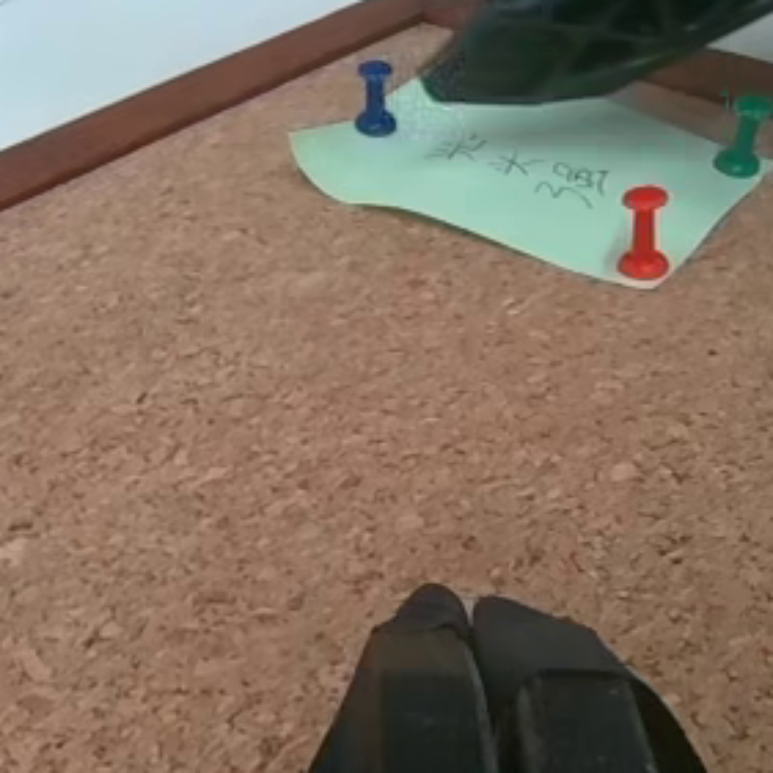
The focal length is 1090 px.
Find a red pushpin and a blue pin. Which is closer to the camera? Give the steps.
Red pushpin: pixel (645, 232), depth ≈ 16.1 cm
Blue pin: pixel (372, 100), depth ≈ 20.5 cm
Compare the depths: 16.1 < 20.5
Closer: red pushpin
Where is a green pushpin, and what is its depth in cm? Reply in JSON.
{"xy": [749, 130], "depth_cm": 18.2}
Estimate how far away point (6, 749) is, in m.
0.11
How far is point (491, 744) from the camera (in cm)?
7.3
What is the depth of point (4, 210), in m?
0.20
